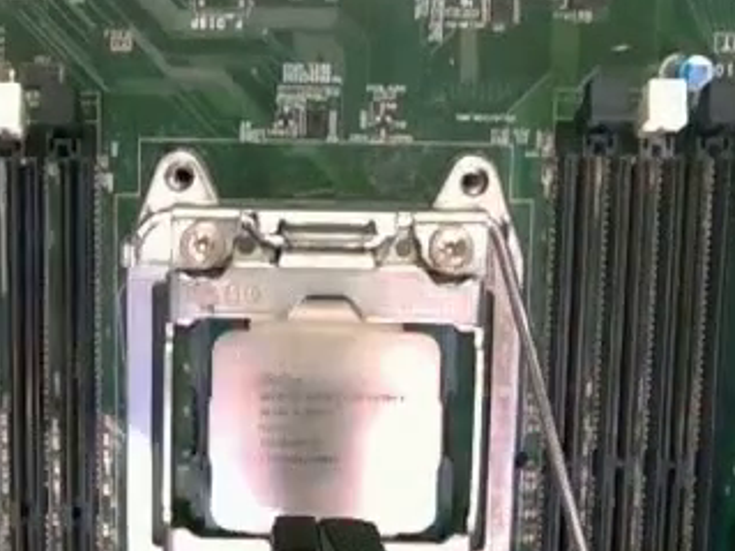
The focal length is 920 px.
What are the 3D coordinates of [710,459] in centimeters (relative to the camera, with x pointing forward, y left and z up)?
(18.9, -6.6, -3.6)

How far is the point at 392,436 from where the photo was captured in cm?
17.8

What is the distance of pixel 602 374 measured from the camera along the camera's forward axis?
18.6 cm

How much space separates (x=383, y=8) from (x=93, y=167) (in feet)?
0.21

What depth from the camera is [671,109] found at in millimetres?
163

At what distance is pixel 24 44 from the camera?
0.17m

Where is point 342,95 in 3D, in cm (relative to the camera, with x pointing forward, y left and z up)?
(17.5, 0.5, 3.5)

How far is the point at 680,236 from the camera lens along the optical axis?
182mm

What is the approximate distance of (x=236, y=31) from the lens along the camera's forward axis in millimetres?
171

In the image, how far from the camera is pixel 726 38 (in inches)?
7.12

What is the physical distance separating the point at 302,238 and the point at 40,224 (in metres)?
0.05

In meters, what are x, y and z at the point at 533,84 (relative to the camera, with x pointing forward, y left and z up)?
(0.178, -0.032, 0.037)

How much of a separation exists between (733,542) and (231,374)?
10.0cm

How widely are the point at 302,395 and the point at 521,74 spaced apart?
74 millimetres

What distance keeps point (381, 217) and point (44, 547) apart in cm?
9.5

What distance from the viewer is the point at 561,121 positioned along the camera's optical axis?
7.08 inches

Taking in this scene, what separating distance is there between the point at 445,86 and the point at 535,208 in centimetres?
2.9

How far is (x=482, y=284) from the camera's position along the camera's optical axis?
0.18 m
